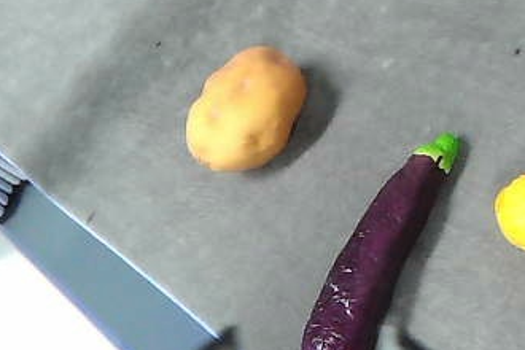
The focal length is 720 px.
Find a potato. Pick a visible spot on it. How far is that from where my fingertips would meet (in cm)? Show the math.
Where the fingertips would meet: pixel (312, 343), depth ≈ 13.4 cm
Potato: pixel (242, 118), depth ≈ 46.2 cm
Ahead = object depth − fingertip depth = 46.2 − 13.4 = 32.8 cm
Right of the fingertips ≈ -4.6 cm
Down from the fingertips ≈ -8.2 cm
Straight-line distance = √(ahead² + right² + down²) = √(32.8² + (-4.6)² + (-8.2)²) = 34.1 cm
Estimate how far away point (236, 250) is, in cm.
47.3
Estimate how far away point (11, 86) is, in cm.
65.6
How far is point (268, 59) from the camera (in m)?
0.479
